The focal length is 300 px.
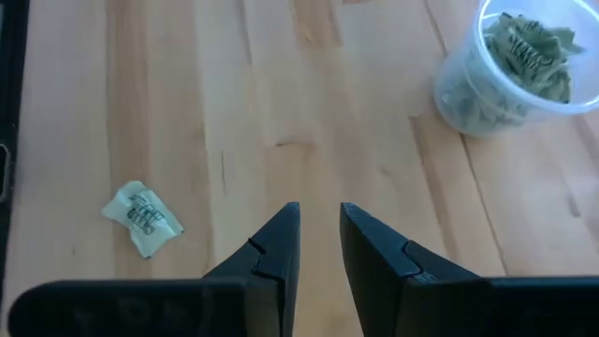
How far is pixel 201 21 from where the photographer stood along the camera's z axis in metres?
0.279

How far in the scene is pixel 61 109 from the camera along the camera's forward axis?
0.242 meters

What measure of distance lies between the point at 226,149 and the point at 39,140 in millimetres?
142

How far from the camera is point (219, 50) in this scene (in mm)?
272

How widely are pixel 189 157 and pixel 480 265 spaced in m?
0.245

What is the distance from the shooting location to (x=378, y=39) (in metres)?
0.293

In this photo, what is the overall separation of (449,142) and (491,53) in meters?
0.077

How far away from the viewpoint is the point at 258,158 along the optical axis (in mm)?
247

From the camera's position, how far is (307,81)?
272mm

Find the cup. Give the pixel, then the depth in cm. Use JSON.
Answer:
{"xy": [469, 94], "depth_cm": 22.6}

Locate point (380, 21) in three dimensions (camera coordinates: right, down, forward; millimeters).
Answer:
(81, -144, 299)

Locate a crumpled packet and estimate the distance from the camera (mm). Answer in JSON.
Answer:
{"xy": [141, 218], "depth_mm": 218}

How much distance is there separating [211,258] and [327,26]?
232 mm

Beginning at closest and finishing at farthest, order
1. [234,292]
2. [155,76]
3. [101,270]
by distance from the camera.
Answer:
1. [234,292]
2. [101,270]
3. [155,76]

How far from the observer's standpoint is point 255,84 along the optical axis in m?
0.266

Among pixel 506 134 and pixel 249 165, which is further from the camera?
pixel 506 134

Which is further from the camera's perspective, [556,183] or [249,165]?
[556,183]

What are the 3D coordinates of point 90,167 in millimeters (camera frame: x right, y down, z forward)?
(-159, -1, 231)

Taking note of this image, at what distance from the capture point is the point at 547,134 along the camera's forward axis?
11.04 inches
